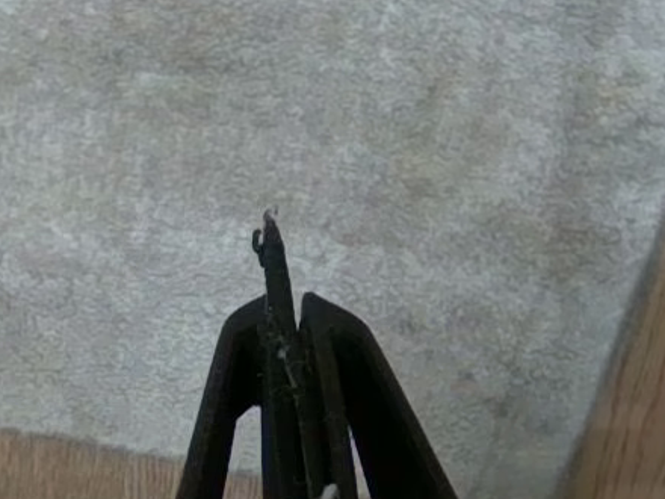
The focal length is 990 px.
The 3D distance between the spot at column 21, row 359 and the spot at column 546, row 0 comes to 30 centimeters.
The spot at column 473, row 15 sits 46 centimeters from the camera.
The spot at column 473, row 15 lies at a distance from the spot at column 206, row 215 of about 15 centimeters.
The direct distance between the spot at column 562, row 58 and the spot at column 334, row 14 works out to 10 centimeters.
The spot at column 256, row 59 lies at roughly 45 centimeters from the camera.
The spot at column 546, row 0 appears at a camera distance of 46 centimeters.
